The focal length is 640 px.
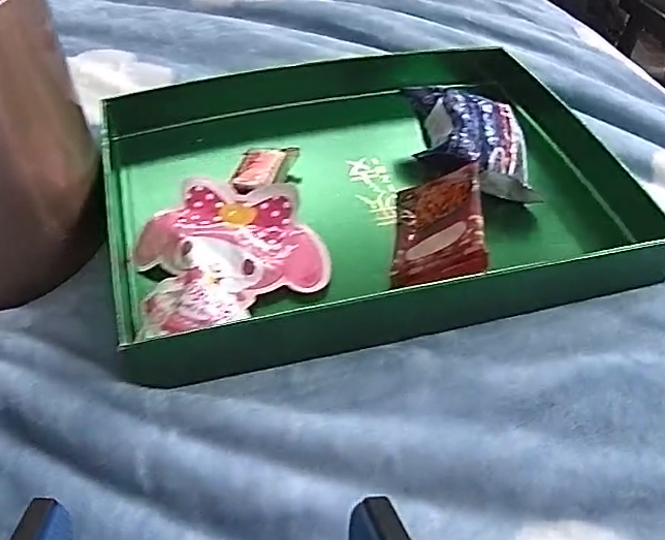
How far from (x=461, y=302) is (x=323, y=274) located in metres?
0.070

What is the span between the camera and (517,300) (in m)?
0.303

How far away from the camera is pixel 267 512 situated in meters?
0.227

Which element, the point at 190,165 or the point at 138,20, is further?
the point at 138,20

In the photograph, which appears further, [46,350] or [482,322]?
[482,322]

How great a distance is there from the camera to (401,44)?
0.505m

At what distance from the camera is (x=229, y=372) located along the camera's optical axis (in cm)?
27.6

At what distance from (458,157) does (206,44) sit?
254 millimetres

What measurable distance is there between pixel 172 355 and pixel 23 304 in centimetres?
11.2

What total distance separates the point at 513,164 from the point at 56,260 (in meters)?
0.263

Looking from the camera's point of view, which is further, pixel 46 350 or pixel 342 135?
pixel 342 135

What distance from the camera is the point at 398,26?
522 mm

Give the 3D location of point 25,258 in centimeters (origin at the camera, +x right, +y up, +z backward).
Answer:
(-15.7, 0.8, -30.0)

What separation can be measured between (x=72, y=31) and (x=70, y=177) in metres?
0.302

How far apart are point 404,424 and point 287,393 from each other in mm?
52

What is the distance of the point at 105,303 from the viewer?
30.9 cm

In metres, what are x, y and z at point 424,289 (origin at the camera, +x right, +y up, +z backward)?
(0.041, -0.008, -0.281)

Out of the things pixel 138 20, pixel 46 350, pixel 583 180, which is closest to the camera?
pixel 46 350

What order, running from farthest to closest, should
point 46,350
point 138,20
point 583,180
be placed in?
point 138,20, point 583,180, point 46,350

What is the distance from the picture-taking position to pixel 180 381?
0.883 feet

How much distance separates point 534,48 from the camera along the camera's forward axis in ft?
1.746

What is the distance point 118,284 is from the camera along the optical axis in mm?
275

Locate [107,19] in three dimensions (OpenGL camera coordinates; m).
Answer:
(-0.201, 0.244, -0.545)
